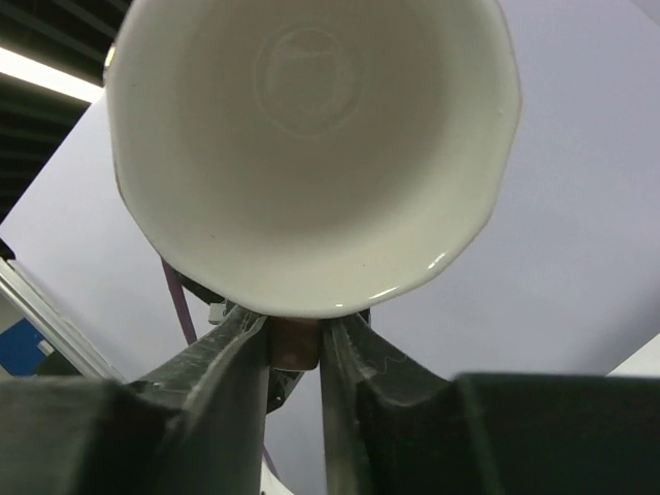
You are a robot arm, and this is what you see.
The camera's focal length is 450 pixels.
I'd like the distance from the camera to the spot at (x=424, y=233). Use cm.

about 11.0 cm

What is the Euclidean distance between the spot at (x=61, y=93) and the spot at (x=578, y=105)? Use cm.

about 284.6 cm

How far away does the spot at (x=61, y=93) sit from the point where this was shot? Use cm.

about 258.8 cm

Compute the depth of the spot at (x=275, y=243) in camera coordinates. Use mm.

about 115 mm

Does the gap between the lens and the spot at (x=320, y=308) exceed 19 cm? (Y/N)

N

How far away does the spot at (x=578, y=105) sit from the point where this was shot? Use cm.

about 69.1 cm

